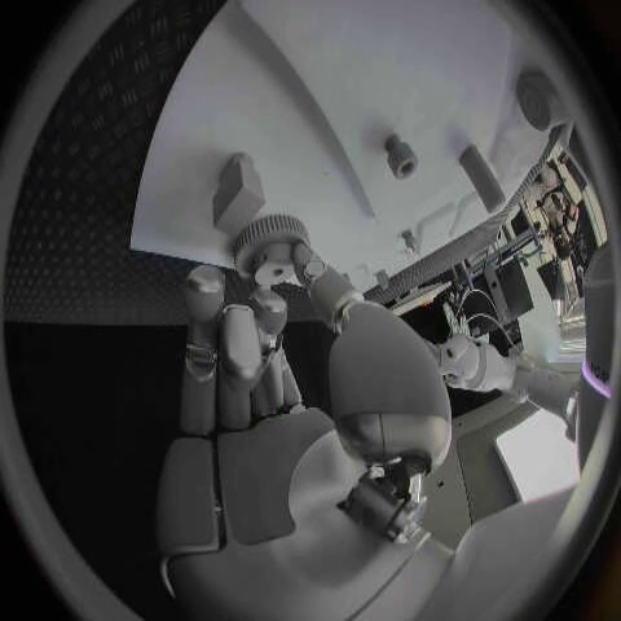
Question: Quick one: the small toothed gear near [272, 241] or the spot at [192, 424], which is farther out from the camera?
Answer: It would be the small toothed gear near [272, 241].

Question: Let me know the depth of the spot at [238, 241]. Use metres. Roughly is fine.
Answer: Somewhere near 0.11 m.

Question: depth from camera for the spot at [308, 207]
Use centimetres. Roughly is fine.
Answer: Depth: 11 cm.

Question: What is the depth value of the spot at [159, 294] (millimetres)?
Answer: Roughly 128 mm from the viewpoint.

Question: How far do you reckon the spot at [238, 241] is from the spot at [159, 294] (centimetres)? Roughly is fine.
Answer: It comes to 10 cm.

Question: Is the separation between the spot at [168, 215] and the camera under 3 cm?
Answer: no

